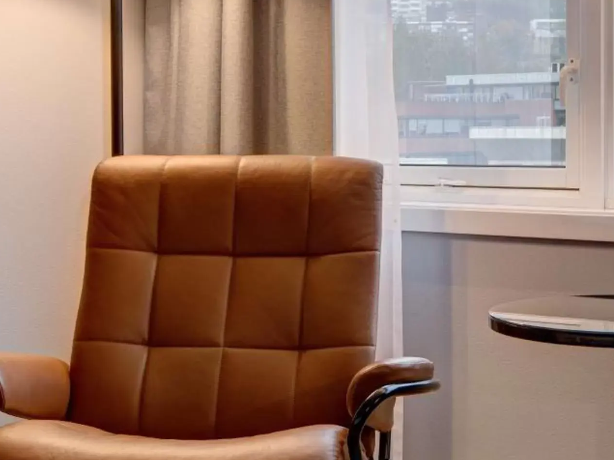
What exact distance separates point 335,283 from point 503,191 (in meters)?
0.78

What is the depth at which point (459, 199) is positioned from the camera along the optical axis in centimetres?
335

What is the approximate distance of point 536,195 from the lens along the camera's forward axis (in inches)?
125

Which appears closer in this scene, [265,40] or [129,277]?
[129,277]

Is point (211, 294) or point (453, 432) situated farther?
point (453, 432)

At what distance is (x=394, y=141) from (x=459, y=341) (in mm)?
501

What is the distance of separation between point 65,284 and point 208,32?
0.73m

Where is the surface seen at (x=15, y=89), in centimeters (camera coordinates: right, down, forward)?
(-70, -34, 340)

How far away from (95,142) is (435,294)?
0.96 m

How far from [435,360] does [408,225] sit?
0.34m

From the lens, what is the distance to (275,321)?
2.66 meters

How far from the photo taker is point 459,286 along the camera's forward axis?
10.7 feet

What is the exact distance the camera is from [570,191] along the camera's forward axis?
3127mm

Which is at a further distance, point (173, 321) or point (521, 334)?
point (173, 321)

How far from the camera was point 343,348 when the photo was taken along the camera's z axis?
2.60m

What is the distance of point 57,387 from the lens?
8.70ft

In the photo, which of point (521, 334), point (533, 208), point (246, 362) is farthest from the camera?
point (533, 208)

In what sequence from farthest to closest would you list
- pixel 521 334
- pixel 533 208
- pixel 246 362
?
1. pixel 533 208
2. pixel 246 362
3. pixel 521 334

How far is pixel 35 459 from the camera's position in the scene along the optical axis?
221 centimetres

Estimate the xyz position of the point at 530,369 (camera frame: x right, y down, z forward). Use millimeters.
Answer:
(513, 322, 3129)

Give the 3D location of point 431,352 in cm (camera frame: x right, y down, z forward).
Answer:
(30, 30, 333)

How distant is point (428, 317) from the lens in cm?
334

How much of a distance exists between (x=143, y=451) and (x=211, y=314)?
0.55 m
